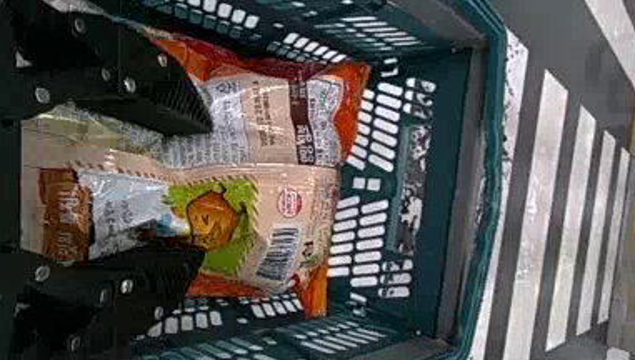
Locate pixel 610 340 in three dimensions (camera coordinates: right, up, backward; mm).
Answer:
(3821, -2099, -4570)

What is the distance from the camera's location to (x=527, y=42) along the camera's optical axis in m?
2.276

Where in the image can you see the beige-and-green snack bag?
[282,212]

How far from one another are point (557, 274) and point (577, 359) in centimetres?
142.4

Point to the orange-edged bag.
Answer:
(257, 112)

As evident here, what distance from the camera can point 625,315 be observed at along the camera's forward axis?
190.43 inches

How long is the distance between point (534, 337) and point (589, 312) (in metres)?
1.560

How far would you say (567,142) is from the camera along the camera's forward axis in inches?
113.56

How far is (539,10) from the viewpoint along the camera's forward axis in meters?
2.343

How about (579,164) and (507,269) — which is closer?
(507,269)

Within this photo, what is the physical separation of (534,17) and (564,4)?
554mm

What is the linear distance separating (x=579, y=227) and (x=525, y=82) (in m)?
1.827

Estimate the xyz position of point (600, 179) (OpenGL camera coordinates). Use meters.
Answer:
(2.892, 0.008, -3.605)

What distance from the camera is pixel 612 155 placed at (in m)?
3.801

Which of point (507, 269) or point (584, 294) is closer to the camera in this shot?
point (507, 269)

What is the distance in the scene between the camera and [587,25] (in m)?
2.967

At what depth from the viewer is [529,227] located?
8.352ft

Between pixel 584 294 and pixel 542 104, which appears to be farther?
pixel 584 294

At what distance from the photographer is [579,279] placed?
3.443 metres
